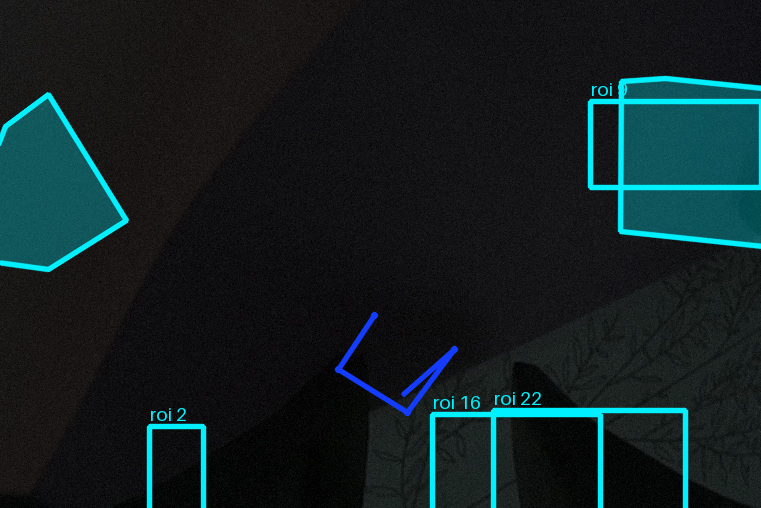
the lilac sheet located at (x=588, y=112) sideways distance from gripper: 0.034 m right
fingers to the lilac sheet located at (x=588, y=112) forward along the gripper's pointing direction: 0.055 m
